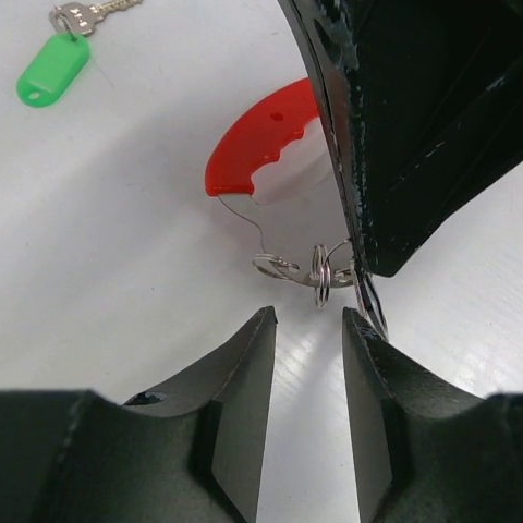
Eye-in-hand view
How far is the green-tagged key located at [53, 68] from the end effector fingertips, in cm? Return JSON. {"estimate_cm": 19.6}
